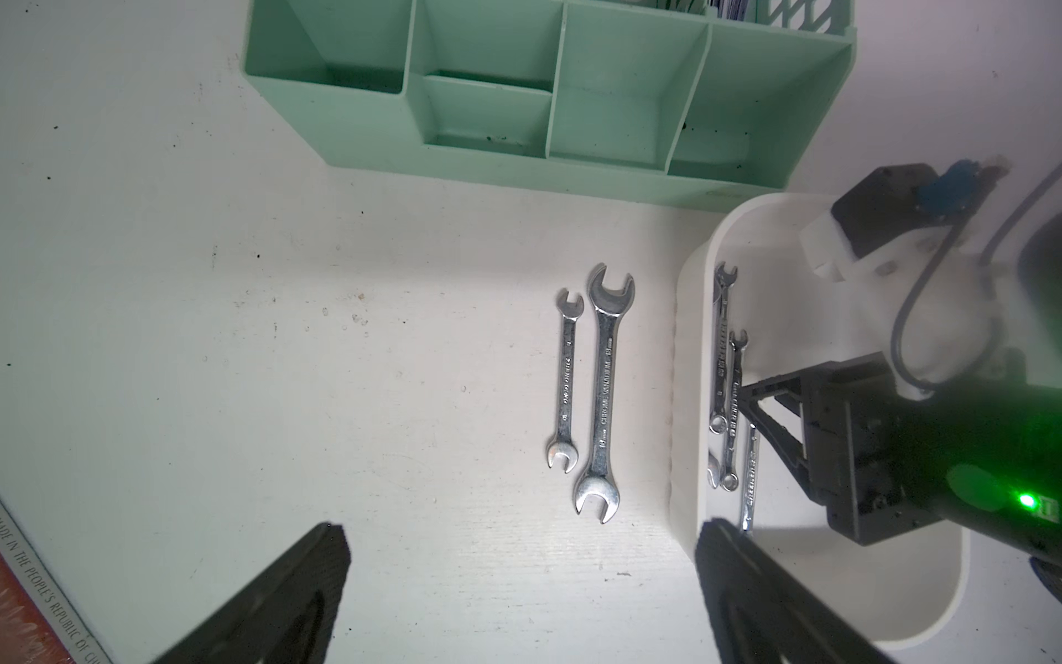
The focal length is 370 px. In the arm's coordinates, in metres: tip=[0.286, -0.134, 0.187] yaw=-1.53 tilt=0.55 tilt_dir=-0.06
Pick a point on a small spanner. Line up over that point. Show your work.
Small spanner: pixel (739, 344)
Going straight down, the gripper lands at: (511, 421)
Error right in the picture ≈ 0.172 m
Error up in the picture ≈ 0.052 m
Picture right, in the arm's axes = (cos(yaw), sin(yaw)) = (cos(-1.53), sin(-1.53)) = (0.041, -0.999)
Picture up, in the arm's axes = (-sin(yaw), cos(yaw)) = (0.999, 0.041)
Move = error right × picture right + error up × picture up = 0.172 × (0.041, -0.999) + 0.052 × (0.999, 0.041) = (0.059, -0.170) m
Goal = tip + move = (0.286, -0.134) + (0.059, -0.170) = (0.345, -0.304) m
Length of the move = √(0.059² + (-0.170)²) = 0.180 m
Lined up before moving (within 0.02 m)? 0.180 ≥ 0.02, so no
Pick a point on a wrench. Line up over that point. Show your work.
Wrench: pixel (610, 302)
Going straight down, the gripper lands at: (511, 421)
Error right in the picture ≈ 0.073 m
Error up in the picture ≈ 0.081 m
Picture right, in the arm's axes = (cos(yaw), sin(yaw)) = (cos(-1.53), sin(-1.53)) = (0.041, -0.999)
Picture up, in the arm's axes = (-sin(yaw), cos(yaw)) = (0.999, 0.041)
Move = error right × picture right + error up × picture up = 0.073 × (0.041, -0.999) + 0.081 × (0.999, 0.041) = (0.084, -0.070) m
Goal = tip + move = (0.286, -0.134) + (0.084, -0.070) = (0.370, -0.204) m
Length of the move = √(0.084² + (-0.070)²) = 0.109 m
Lined up before moving (within 0.02 m)? 0.109 ≥ 0.02, so no
